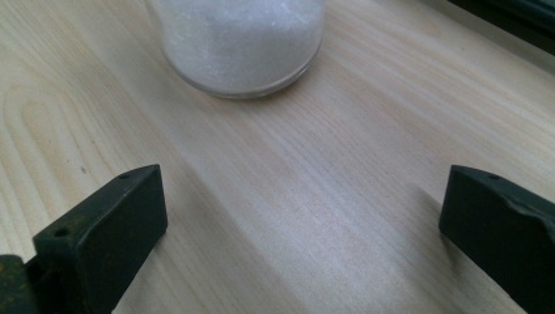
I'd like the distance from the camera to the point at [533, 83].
17.3 cm
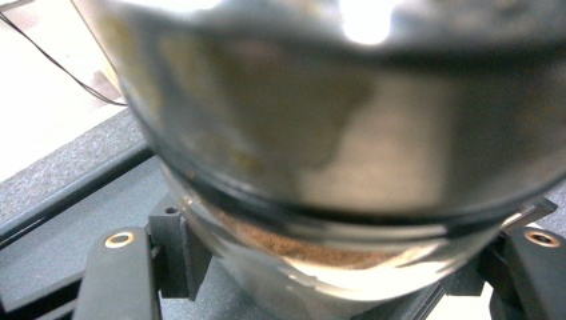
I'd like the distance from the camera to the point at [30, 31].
150.3 cm
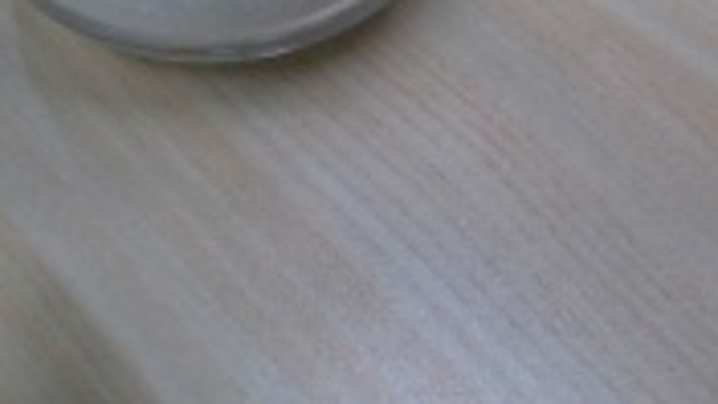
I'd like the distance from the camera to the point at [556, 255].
15.1 cm
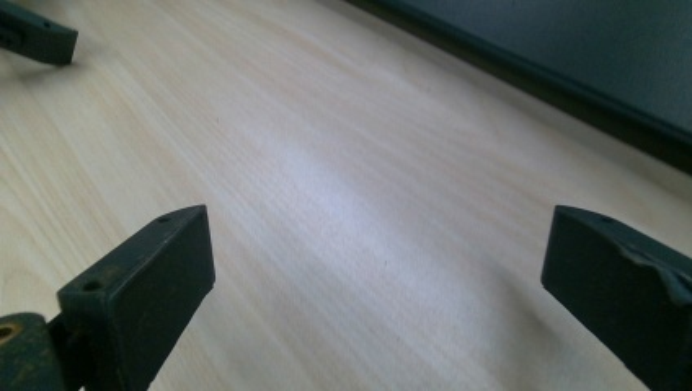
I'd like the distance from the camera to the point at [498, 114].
18.8 cm
